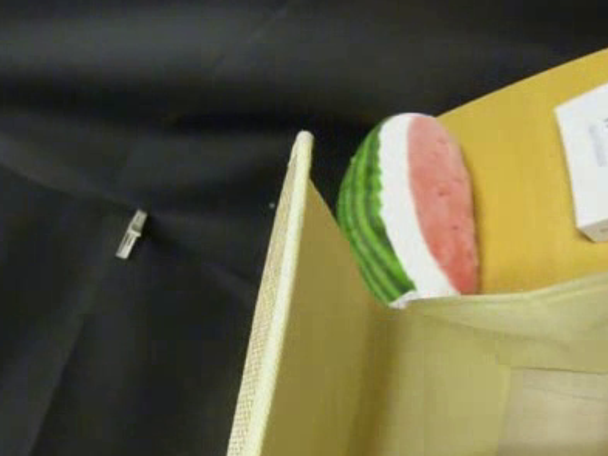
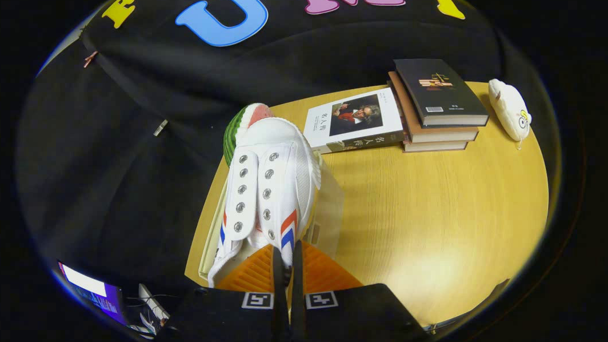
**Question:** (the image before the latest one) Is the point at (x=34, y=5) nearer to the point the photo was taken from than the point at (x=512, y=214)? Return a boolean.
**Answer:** False

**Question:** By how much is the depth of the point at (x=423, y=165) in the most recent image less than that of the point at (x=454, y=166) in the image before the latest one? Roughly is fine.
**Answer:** 18 cm.

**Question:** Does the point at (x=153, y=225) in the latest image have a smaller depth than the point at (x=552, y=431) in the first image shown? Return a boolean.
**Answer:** False

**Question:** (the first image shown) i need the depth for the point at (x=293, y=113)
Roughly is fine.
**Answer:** 86 cm.

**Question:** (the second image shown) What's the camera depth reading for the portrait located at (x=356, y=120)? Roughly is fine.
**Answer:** 45 cm.

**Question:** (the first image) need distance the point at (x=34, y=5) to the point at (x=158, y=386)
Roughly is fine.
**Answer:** 86 cm.

